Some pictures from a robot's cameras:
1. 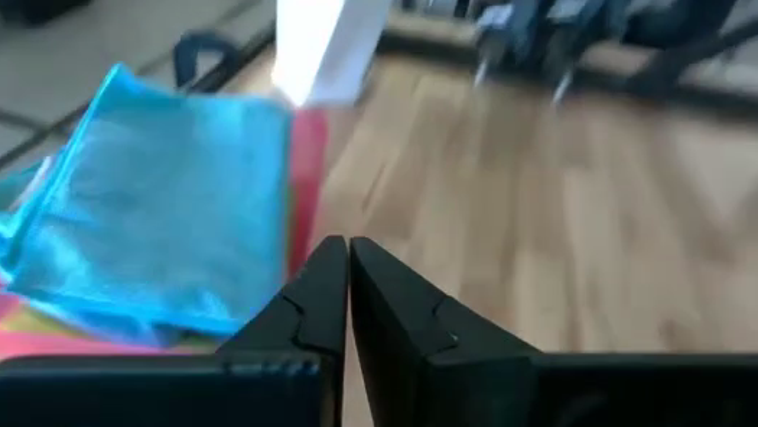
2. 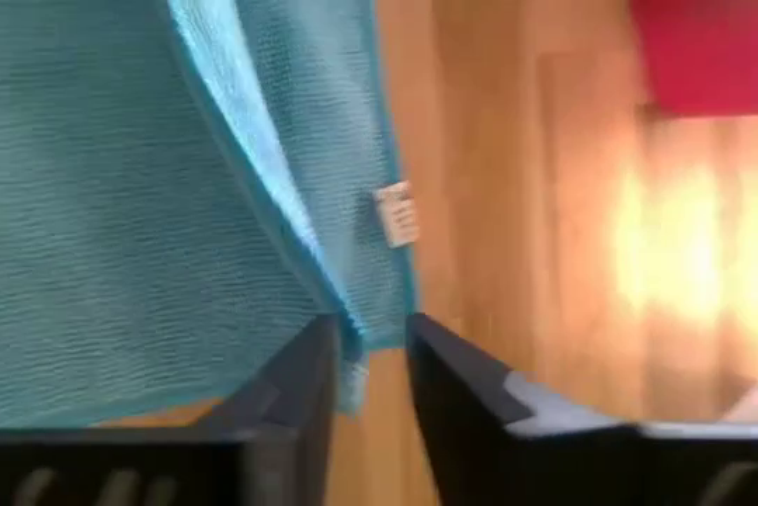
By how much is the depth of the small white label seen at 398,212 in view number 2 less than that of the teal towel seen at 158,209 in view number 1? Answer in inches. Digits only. 4.2
